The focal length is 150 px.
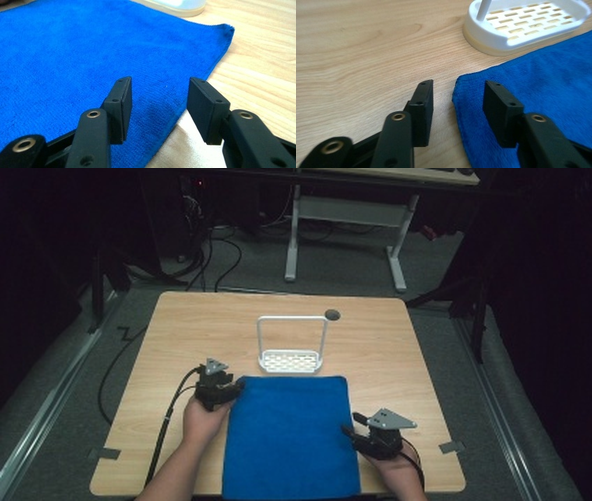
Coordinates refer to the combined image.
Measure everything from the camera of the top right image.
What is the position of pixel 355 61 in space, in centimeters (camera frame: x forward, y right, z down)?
(12.9, -7.5, -1.9)

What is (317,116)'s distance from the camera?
0.10 meters

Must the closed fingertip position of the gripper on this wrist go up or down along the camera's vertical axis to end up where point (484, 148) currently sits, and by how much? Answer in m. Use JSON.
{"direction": "down", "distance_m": 0.039}

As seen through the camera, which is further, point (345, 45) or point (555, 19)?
point (555, 19)

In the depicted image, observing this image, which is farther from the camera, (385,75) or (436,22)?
(436,22)

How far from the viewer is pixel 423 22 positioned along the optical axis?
168mm

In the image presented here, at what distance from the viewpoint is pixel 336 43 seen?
0.14 m

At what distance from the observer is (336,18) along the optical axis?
0.501 ft

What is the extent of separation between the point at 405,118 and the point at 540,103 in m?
0.12

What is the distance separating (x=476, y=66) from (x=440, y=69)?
0.04 m

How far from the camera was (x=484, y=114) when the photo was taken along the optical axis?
0.11 meters

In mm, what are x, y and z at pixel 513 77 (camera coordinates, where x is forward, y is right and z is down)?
(143, 66, -6)

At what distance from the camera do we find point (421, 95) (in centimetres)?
8.1

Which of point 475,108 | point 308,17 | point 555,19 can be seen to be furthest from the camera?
point 555,19

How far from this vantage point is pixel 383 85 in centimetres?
12.0

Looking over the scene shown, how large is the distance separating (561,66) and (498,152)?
118 millimetres

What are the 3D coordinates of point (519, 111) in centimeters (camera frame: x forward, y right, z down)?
(7.1, 3.6, 1.3)

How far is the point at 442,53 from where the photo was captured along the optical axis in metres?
0.15

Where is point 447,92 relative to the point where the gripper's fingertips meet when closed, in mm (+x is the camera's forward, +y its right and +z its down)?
(13, -8, 1)

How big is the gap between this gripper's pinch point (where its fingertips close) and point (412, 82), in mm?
40

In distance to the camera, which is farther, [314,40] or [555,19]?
[555,19]

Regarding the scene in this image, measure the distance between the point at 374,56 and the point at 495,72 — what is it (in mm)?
112

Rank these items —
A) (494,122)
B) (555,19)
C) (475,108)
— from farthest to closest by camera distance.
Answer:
(555,19), (475,108), (494,122)

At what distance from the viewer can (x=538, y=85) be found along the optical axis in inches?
5.52

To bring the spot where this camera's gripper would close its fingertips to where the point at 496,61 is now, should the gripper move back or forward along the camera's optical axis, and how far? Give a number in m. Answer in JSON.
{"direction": "forward", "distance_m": 0.041}

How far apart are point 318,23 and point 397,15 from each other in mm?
75
